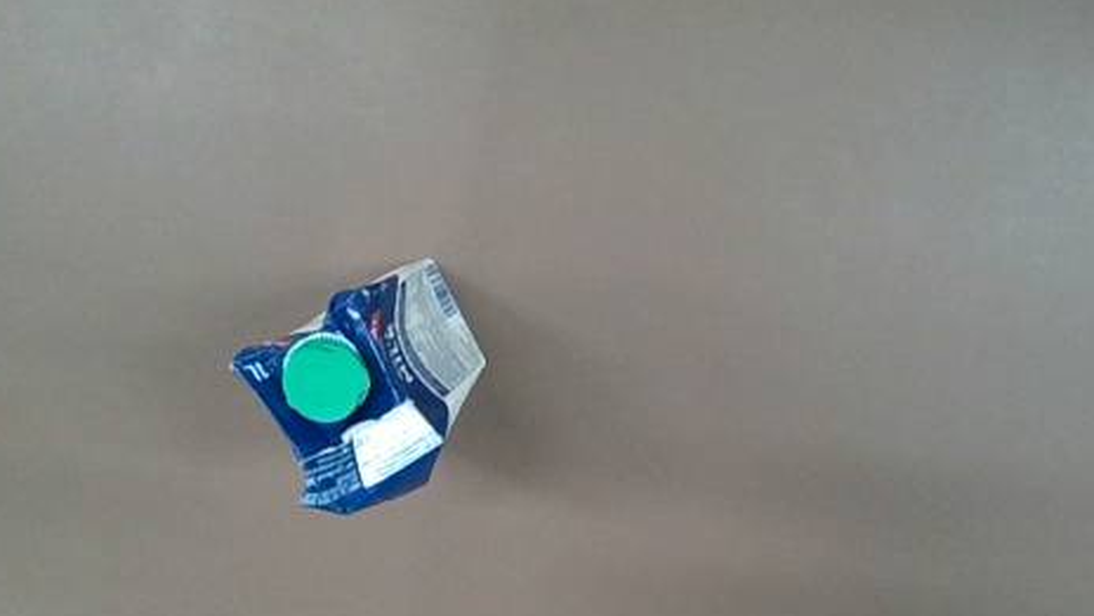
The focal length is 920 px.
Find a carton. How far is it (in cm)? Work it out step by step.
Pixel: (352, 395)
Edge pixels: (327, 304), (421, 482)
Size in pixels = sqrt((421 - 327)^2 + (482 - 304)^2) = 201 px
Physical size ≈ 7.9 cm
Depth = focal length * physical size / size in pixels = 920 * 7.9 / 201 = 36.2 cm
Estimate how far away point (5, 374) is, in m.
0.547
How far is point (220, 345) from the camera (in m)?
0.542
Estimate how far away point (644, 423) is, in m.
0.549
